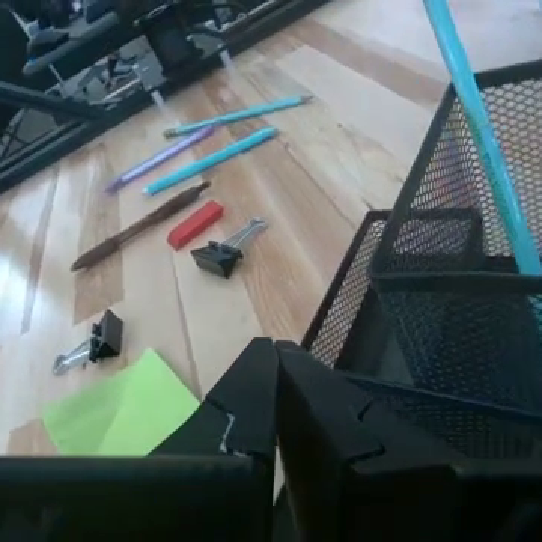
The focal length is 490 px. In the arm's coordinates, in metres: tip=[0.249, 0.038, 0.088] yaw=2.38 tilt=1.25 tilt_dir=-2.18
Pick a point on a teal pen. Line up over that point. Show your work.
Teal pen: at (163, 182)
Spot straight below the gripper: (387, 540)
Offset right in the picture ≈ -0.130 m
Offset up in the picture ≈ 0.344 m
Picture right, in the arm's axes = (cos(yaw), sin(yaw)) = (cos(2.38), sin(2.38)) = (-0.724, 0.690)
Picture up, in the arm's axes = (-sin(yaw), cos(yaw)) = (-0.690, -0.724)
Move = offset right × picture right + offset up × picture up = -0.130 × (-0.724, 0.690) + 0.344 × (-0.690, -0.724) = (-0.143, -0.339) m
New position = tip + move = (0.249, 0.038) + (-0.143, -0.339) = (0.106, -0.301) m
Distance to move = √((-0.143)² + (-0.339)²) = 0.368 m
Lined up before the move (within 0.02 m)? 0.368 ≥ 0.02, so no
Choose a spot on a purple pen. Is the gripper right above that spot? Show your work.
Purple pen: at (197, 136)
Spot straight below the gripper: (387, 540)
Offset right in the picture ≈ -0.098 m
Offset up in the picture ≈ 0.420 m
Picture right, in the arm's axes = (cos(yaw), sin(yaw)) = (cos(2.38), sin(2.38)) = (-0.724, 0.690)
Picture up, in the arm's axes = (-sin(yaw), cos(yaw)) = (-0.690, -0.724)
Move = offset right × picture right + offset up × picture up = -0.098 × (-0.724, 0.690) + 0.420 × (-0.690, -0.724) = (-0.219, -0.372) m
New position = tip + move = (0.249, 0.038) + (-0.219, -0.372) = (0.030, -0.334) m
Distance to move = √((-0.219)² + (-0.372)²) = 0.432 m
Lined up (within 0.02 m)? 0.432 ≥ 0.02, so no
